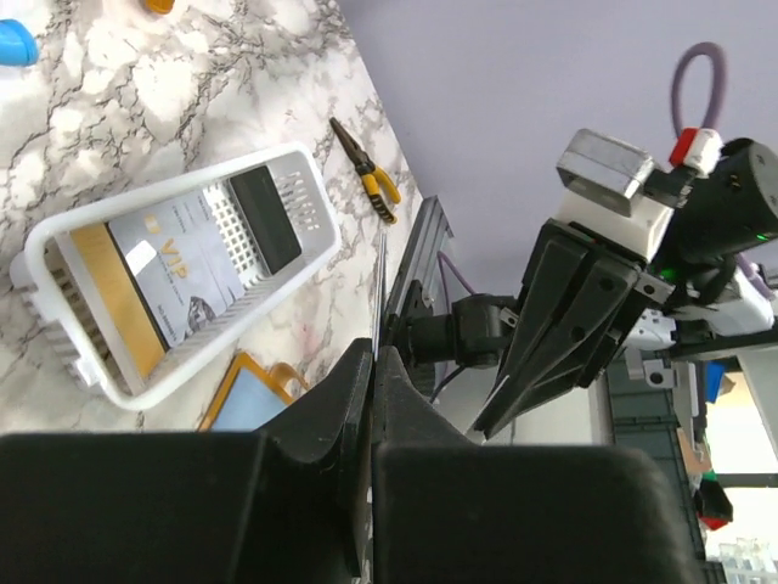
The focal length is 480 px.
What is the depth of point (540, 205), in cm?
80.9
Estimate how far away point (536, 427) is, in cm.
270.8
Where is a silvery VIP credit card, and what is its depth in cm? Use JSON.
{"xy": [172, 246], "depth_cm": 30.9}
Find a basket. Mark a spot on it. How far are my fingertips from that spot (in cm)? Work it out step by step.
Where the fingertips would meet: pixel (371, 358), depth ≈ 14.9 cm
Basket: pixel (52, 282), depth ≈ 21.3 cm
Forward = object depth - fingertip depth = 21.3 - 14.9 = 6.4 cm
Right of the fingertips ≈ -14.7 cm
Down from the fingertips ≈ -2.5 cm
Straight-line distance = √(forward² + right² + down²) = √(6.4² + (-14.7)² + (-2.5)²) = 16.2 cm
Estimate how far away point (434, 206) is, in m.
0.836
